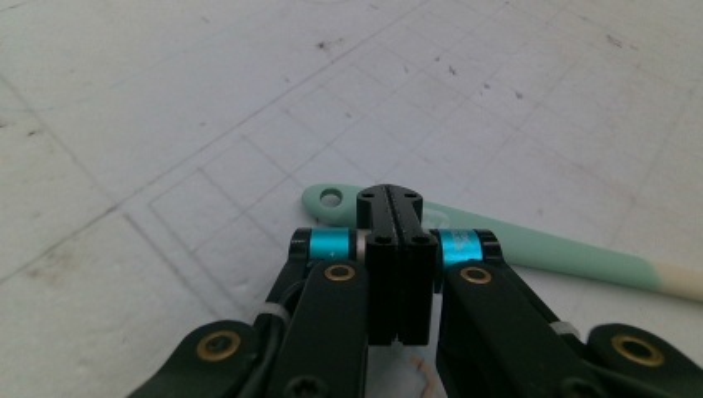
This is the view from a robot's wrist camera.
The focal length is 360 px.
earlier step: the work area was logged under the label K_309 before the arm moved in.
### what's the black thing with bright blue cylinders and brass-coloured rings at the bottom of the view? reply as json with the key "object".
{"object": "robot gripper"}

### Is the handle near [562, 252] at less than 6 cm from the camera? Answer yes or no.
no

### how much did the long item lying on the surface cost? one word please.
unknown

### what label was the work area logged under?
the work area was logged under K_309.

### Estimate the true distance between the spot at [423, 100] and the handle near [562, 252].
8 cm

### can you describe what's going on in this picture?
a black robot gripper with shiny blue parts reaches over a whitish surface marked with faint lines and a few smudges. a long mint-green thing with a hole near its rounded end lies just beyond the closed jaws, and it turns beige toward the right edge.

